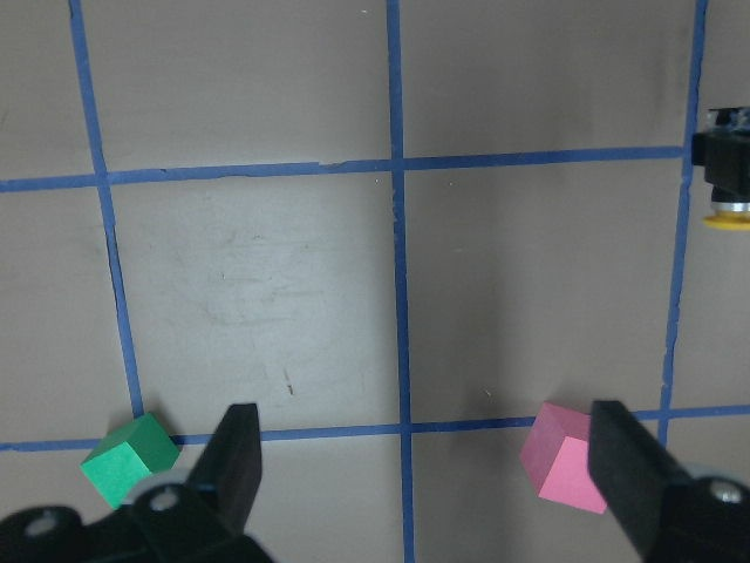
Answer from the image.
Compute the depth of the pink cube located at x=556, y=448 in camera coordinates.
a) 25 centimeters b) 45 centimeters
b

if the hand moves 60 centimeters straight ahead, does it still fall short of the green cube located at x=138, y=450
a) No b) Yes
a

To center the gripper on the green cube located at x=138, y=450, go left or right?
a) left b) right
a

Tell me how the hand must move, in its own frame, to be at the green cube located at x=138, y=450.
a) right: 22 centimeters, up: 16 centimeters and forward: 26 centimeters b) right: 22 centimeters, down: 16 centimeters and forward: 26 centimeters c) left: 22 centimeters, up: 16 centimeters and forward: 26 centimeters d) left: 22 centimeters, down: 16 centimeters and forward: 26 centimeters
d

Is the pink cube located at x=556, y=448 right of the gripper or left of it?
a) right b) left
a

